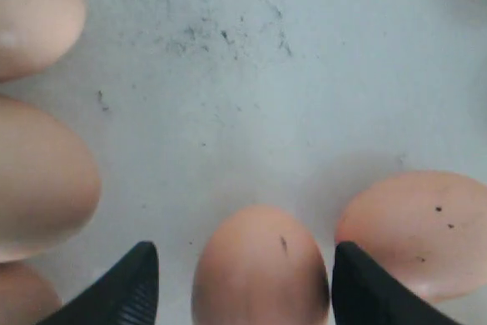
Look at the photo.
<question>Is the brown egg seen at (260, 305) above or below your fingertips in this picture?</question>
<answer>below</answer>
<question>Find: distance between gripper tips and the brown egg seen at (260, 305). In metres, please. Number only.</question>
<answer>0.017</answer>
